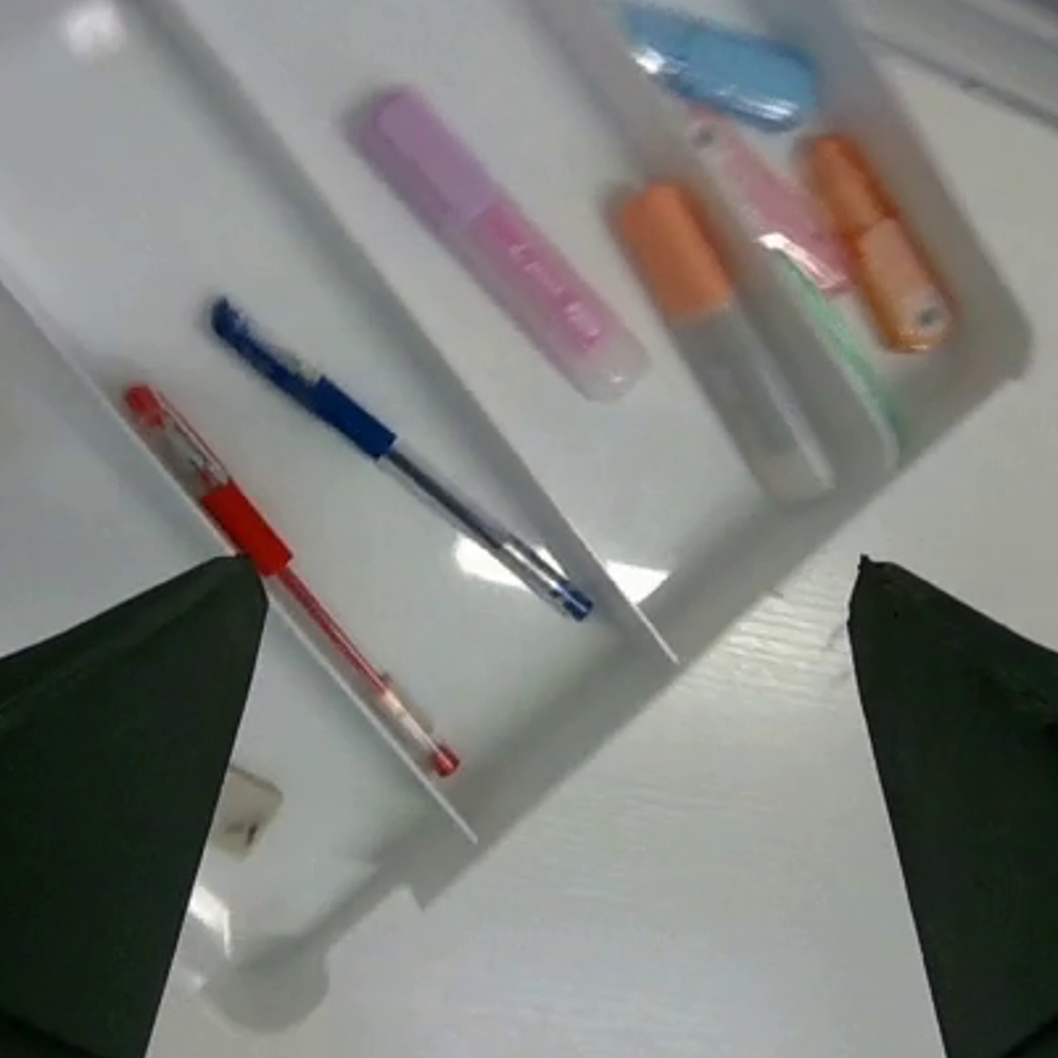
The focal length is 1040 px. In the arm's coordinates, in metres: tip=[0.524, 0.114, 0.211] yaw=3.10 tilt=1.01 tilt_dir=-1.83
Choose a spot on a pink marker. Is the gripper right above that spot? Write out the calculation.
Pink marker: at (404, 138)
Spot straight below the gripper: (377, 571)
Error right in the picture ≈ 0.004 m
Error up in the picture ≈ 0.130 m
Picture right, in the arm's axes = (cos(yaw), sin(yaw)) = (cos(3.10), sin(3.10)) = (-0.999, 0.042)
Picture up, in the arm's axes = (-sin(yaw), cos(yaw)) = (-0.042, -0.999)
Move = error right × picture right + error up × picture up = 0.004 × (-0.999, 0.042) + 0.130 × (-0.042, -0.999) = (-0.009, -0.130) m
New position = tip + move = (0.524, 0.114) + (-0.009, -0.130) = (0.515, -0.016) m
Distance to move = √((-0.009)² + (-0.130)²) = 0.130 m
Lined up (within 0.02 m)? 0.130 ≥ 0.02, so no
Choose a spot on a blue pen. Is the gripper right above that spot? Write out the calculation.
Blue pen: at (280, 368)
Spot straight below the gripper: (377, 571)
Error right in the picture ≈ -0.031 m
Error up in the picture ≈ 0.061 m
Picture right, in the arm's axes = (cos(yaw), sin(yaw)) = (cos(3.10), sin(3.10)) = (-0.999, 0.042)
Picture up, in the arm's axes = (-sin(yaw), cos(yaw)) = (-0.042, -0.999)
Move = error right × picture right + error up × picture up = -0.031 × (-0.999, 0.042) + 0.061 × (-0.042, -0.999) = (0.028, -0.062) m
New position = tip + move = (0.524, 0.114) + (0.028, -0.062) = (0.552, 0.052) m
Distance to move = √(0.028² + (-0.062)²) = 0.068 m
Lined up (within 0.02 m)? 0.068 ≥ 0.02, so no
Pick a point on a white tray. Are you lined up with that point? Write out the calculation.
White tray: at (117, 117)
Spot straight below the gripper: (377, 571)
Error right in the picture ≈ -0.077 m
Error up in the picture ≈ 0.130 m
Picture right, in the arm's axes = (cos(yaw), sin(yaw)) = (cos(3.10), sin(3.10)) = (-0.999, 0.042)
Picture up, in the arm's axes = (-sin(yaw), cos(yaw)) = (-0.042, -0.999)
Move = error right × picture right + error up × picture up = -0.077 × (-0.999, 0.042) + 0.130 × (-0.042, -0.999) = (0.071, -0.133) m
New position = tip + move = (0.524, 0.114) + (0.071, -0.133) = (0.595, -0.019) m
Distance to move = √(0.071² + (-0.133)²) = 0.151 m
Lined up (within 0.02 m)? 0.151 ≥ 0.02, so no
